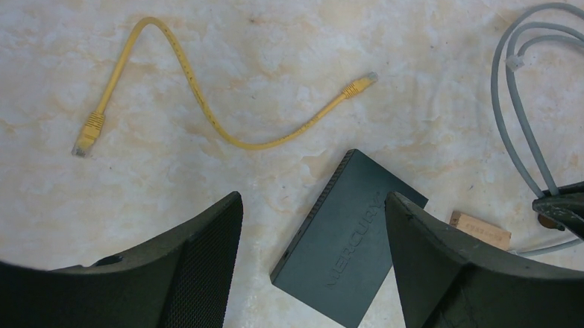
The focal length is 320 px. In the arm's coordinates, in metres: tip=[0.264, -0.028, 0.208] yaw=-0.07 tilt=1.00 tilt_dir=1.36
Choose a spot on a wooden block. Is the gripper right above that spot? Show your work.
Wooden block: at (481, 229)
Spot straight below the gripper: (273, 198)
Offset right in the picture ≈ 0.241 m
Offset up in the picture ≈ -0.037 m
Picture right, in the arm's axes = (cos(yaw), sin(yaw)) = (cos(-0.07), sin(-0.07)) = (0.998, -0.070)
Picture up, in the arm's axes = (-sin(yaw), cos(yaw)) = (0.070, 0.998)
Move = offset right · picture right + offset up · picture up = 0.241 · (0.998, -0.070) + (-0.037) · (0.070, 0.998) = (0.238, -0.054) m
Target = tip + move = (0.264, -0.028) + (0.238, -0.054) = (0.502, -0.082) m
Length of the move = √(0.238² + (-0.054)²) = 0.244 m
Lined up (within 0.02 m)? 0.244 ≥ 0.02, so no
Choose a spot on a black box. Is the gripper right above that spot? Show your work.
Black box: at (333, 265)
Spot straight below the gripper: (273, 198)
Offset right in the picture ≈ 0.060 m
Offset up in the picture ≈ -0.067 m
Picture right, in the arm's axes = (cos(yaw), sin(yaw)) = (cos(-0.07), sin(-0.07)) = (0.998, -0.070)
Picture up, in the arm's axes = (-sin(yaw), cos(yaw)) = (0.070, 0.998)
Move = offset right · picture right + offset up · picture up = 0.060 · (0.998, -0.070) + (-0.067) · (0.070, 0.998) = (0.055, -0.071) m
Target = tip + move = (0.264, -0.028) + (0.055, -0.071) = (0.319, -0.099) m
Length of the move = √(0.055² + (-0.071)²) = 0.090 m
Lined up (within 0.02 m)? 0.090 ≥ 0.02, so no
